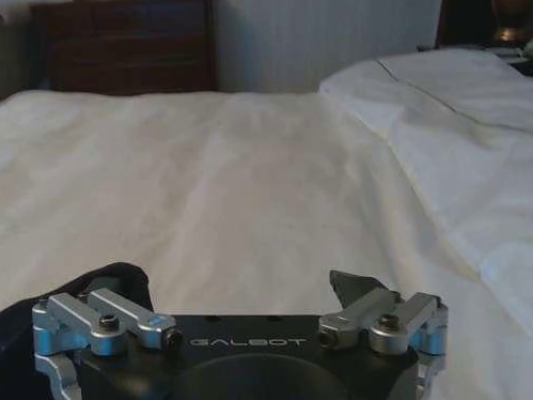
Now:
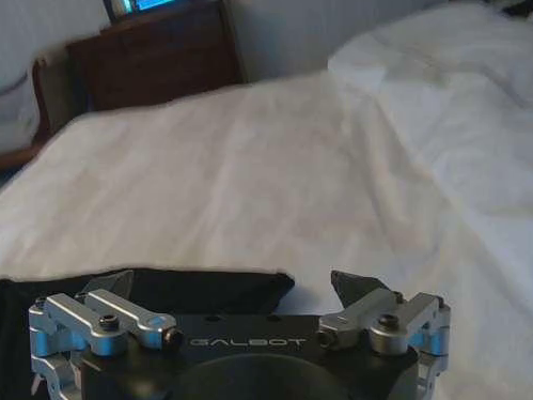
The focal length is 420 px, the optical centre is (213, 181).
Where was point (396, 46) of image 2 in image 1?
[407, 83]
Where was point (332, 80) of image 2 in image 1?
[327, 108]
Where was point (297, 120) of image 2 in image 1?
[289, 149]
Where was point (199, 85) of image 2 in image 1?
[170, 80]
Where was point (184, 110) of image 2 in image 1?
[152, 108]
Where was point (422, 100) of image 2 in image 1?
[457, 158]
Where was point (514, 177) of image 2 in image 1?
out of view
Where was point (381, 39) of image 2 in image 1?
[388, 71]
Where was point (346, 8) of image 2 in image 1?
[334, 32]
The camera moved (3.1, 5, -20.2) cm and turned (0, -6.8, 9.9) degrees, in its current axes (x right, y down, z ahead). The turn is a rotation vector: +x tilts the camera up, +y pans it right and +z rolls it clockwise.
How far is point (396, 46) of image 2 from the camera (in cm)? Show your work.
Match in image 1: (407, 83)
Lens distortion: small
Corrected for the turn = (407, 83) rotated by (0, 6.8, -9.9) degrees = (449, 38)
Shift in x = 449 − 396 = 53 px
Pixels from centre = 449 − 213 = 236 px
Depth = (focal length × move right − pixels from centre × move ahead) / shift = (420 × 3.1 − 236 × (-20.2)) / 53 = (1302 − (-4767.2)) / 53 = 6069.2 / 53 = 114.5 cm
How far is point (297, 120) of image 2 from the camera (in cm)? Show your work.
Match in image 1: (289, 149)
Lens distortion: small
Corrected for the turn = (289, 149) rotated by (0, 6.8, -9.9) degrees = (335, 131)
Shift in x = 335 − 297 = 38 px
Pixels from centre = 335 − 213 = 122 px
Depth = (focal length × move right − pixels from centre × move ahead) / shift = (420 × 3.1 − 122 × (-20.2)) / 38 = (1302 − (-2464.4)) / 38 = 3766.4 / 38 = 99.1 cm
